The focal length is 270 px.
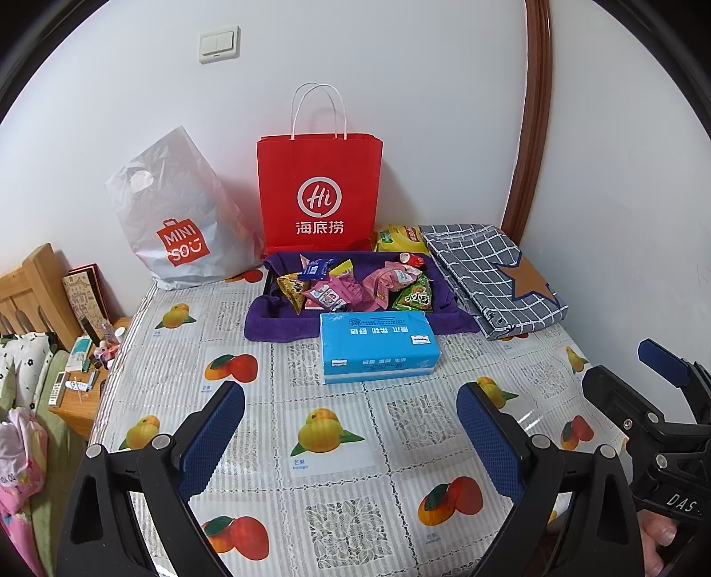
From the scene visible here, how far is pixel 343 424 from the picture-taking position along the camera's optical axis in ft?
1.03

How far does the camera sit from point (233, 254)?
500 millimetres

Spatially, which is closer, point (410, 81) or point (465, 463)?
point (465, 463)

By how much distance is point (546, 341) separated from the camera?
43.9 centimetres

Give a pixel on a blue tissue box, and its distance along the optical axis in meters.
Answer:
[378,346], 0.340 meters

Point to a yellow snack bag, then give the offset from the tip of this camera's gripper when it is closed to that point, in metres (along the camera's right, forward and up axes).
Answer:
[397,237], offset (0.108, 0.481, 0.200)

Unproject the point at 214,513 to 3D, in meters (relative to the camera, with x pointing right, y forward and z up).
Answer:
(-0.148, 0.206, -0.223)

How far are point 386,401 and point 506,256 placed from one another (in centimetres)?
48.8

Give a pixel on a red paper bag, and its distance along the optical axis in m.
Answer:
[320, 190], 0.479 m

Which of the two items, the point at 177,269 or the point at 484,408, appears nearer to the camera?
the point at 484,408

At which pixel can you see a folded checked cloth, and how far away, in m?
(489, 275), 0.555 m

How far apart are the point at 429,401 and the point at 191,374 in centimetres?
34.3

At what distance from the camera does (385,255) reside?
571mm

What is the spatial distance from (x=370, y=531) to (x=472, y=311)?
398mm

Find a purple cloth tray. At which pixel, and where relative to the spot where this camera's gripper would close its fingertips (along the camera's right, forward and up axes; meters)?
(266, 326), offset (-0.126, 0.266, 0.008)

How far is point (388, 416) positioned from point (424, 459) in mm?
74

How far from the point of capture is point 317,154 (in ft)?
1.41

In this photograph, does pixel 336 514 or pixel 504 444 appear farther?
pixel 336 514

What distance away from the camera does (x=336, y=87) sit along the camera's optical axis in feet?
1.45

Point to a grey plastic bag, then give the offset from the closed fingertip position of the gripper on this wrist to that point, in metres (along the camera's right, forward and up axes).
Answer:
(177, 213), offset (-0.301, 0.255, 0.201)

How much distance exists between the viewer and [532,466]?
0.06m

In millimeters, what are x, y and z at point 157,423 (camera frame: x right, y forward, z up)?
(-263, 278, -156)

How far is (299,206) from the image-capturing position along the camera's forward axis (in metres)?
0.49
